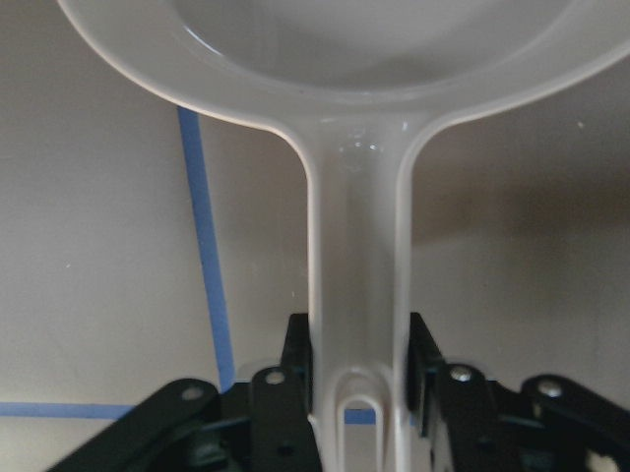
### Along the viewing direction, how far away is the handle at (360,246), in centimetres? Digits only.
14.7

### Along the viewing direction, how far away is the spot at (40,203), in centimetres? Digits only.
24.2

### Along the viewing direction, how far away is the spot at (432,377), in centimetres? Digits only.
11.5

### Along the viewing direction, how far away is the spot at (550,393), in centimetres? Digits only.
10.1

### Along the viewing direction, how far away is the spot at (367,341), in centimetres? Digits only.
15.0

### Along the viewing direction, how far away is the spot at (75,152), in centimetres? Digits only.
23.2

